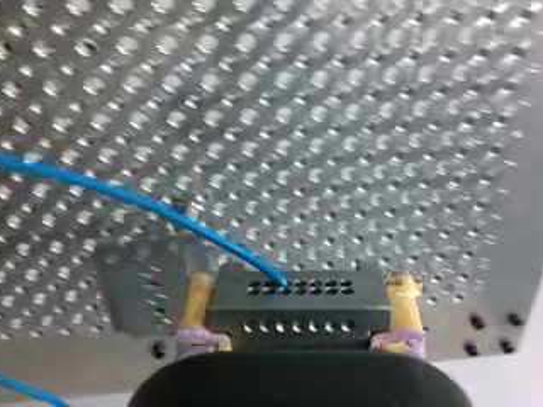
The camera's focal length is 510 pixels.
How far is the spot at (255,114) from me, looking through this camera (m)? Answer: Roughly 0.289 metres.
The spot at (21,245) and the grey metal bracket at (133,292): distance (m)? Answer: Roughly 0.073 metres.
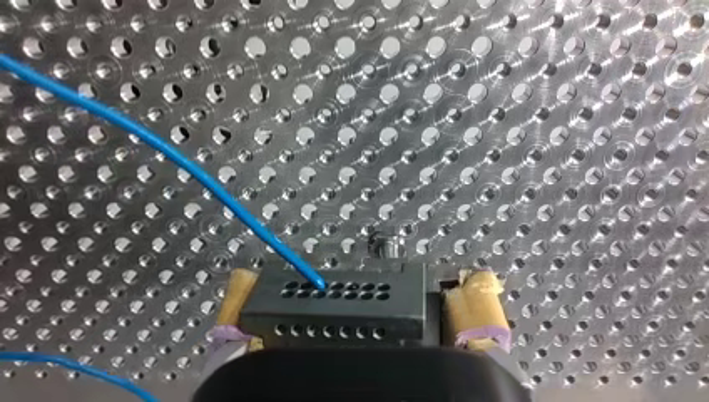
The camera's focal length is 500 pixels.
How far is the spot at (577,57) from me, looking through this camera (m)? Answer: Roughly 0.223 metres.
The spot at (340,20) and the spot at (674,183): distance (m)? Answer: Roughly 0.178 metres.
